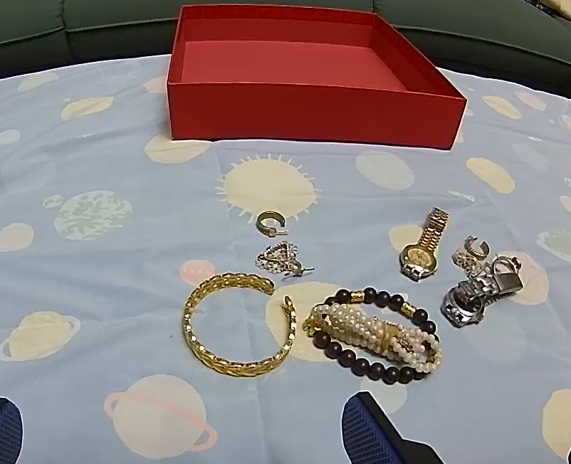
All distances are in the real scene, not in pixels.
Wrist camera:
Prompt: Compute the norm of the vector from the spot at pixel x=264, y=230 to the spot at pixel x=132, y=273.
Response: 8.3 centimetres

Prompt: Compute the norm of the vector from the spot at pixel x=196, y=93 to the spot at pixel x=60, y=304.
Response: 17.9 centimetres

Prompt: Compute the norm of the vector from the spot at pixel x=350, y=180 to the spot at pixel x=151, y=27.
Response: 75.3 centimetres

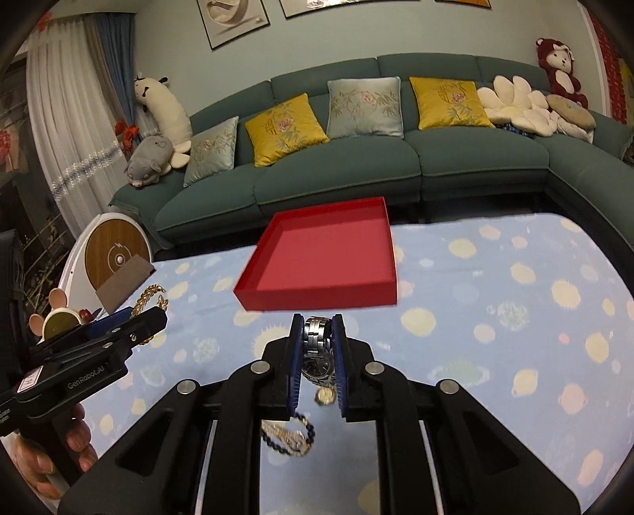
Prompt: Compute the norm of the vector from the spot at pixel x=387, y=133 to the spot at pixel x=379, y=366.
Response: 126.9 centimetres

Prompt: Compute the norm of the vector from the spot at pixel x=170, y=201 to the spot at pixel x=447, y=157.
Response: 146.0 centimetres

Prompt: Compute the norm of the vector from the spot at pixel x=450, y=424 to the spot at pixel x=355, y=301.
Response: 27.9 centimetres

